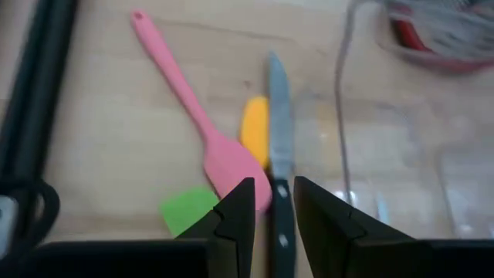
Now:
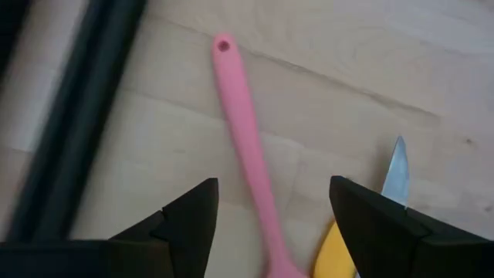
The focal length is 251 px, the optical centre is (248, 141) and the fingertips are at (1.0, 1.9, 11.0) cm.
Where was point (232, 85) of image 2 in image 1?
[150, 35]
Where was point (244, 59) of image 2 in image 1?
[155, 23]
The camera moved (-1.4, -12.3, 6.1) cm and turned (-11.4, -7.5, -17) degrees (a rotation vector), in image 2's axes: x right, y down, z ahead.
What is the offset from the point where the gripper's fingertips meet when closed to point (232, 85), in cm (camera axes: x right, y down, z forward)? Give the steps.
In image 1: (150, 35)
Lens distortion: small
With the camera's turn undone = (150, 35) rotated by (11.4, 7.5, 17) degrees = (222, -47)
Shift in y = -47 - 85 = -132 px
Pixels from centre = -47 - 141 = -188 px
Depth = (focal length · move down - pixels from centre · move ahead) / shift = (251 · (-12.3) - (-188) · 6.1) / (-132) = (-3087.3 - (-1146.8)) / (-132) = -1940.5 / (-132) = 14.7 cm
Right of the camera = (x - centre x) · depth / focal length = (232 - 248) · 14.7 / 251 = -0.9 cm
Down from the camera = (y - centre y) · depth / focal length = (85 - 141) · 14.7 / 251 = -3.3 cm
From the fingertips = (right, down, depth) - fingertips = (-0.9, -3.3, 14.7) - (1.0, 1.9, 11.0) = (-1.9, -5.2, 3.7) cm
Would closing now pinch that exact spot? no
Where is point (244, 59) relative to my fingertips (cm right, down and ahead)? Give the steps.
In image 1: (155, 23)
Lens distortion: small
With the camera's turn undone = (155, 23) rotated by (11.4, 7.5, 17) degrees = (230, -60)
Shift in y = -60 - 59 = -119 px
Pixels from centre = -60 - 141 = -201 px
Depth = (focal length · move down - pixels from centre · move ahead) / shift = (251 · (-12.3) - (-201) · 6.1) / (-119) = (-3087.3 - (-1226.1)) / (-119) = -1861.2 / (-119) = 15.6 cm
Right of the camera = (x - centre x) · depth / focal length = (244 - 248) · 15.6 / 251 = -0.2 cm
Down from the camera = (y - centre y) · depth / focal length = (59 - 141) · 15.6 / 251 = -5.1 cm
From the fingertips = (right, down, depth) - fingertips = (-0.2, -5.1, 15.6) - (1.0, 1.9, 11.0) = (-1.2, -7.0, 4.6) cm
Would closing now pinch that exact spot? no
